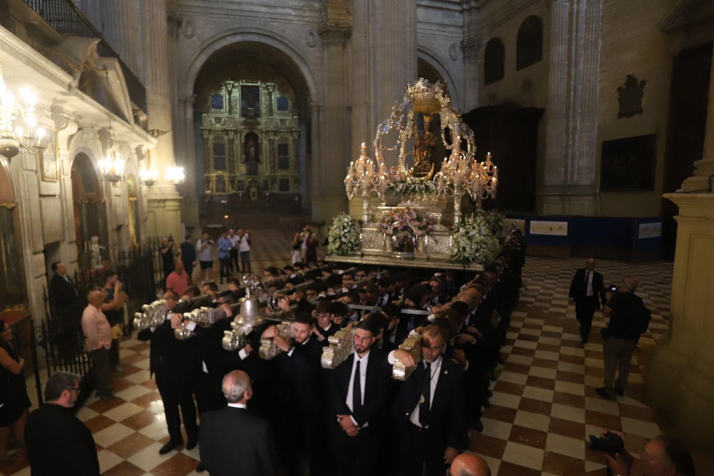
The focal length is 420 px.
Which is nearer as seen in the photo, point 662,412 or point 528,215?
point 662,412

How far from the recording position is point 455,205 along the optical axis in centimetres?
973

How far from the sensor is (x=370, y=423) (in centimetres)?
316

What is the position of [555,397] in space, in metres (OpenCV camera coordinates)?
(2.41, 1.93, 5.11)

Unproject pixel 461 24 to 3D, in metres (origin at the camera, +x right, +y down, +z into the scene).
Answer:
(5.52, -11.27, 22.03)

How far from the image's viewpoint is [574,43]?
51.4ft

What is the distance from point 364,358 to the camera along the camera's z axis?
313 centimetres

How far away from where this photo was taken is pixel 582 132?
16.0 metres

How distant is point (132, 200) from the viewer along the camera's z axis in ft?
37.0

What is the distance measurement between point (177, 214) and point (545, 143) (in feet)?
48.3

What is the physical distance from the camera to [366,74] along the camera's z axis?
13335 mm

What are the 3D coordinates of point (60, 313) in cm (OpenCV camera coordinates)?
(-398, 101, 560)

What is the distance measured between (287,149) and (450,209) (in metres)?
26.5

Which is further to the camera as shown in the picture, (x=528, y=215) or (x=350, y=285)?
(x=528, y=215)

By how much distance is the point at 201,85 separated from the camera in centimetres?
2542

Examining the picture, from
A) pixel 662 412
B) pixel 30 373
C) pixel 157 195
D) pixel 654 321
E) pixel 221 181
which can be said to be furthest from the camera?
pixel 221 181

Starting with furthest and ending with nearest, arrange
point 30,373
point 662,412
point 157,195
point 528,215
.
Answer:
point 528,215 → point 157,195 → point 30,373 → point 662,412

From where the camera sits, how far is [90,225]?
8754mm

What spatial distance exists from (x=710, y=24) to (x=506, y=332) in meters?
11.8

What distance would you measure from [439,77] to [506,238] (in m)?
13.9

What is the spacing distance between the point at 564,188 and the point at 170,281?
14754 mm

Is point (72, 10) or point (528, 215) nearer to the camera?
point (72, 10)

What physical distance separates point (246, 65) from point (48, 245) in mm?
25324
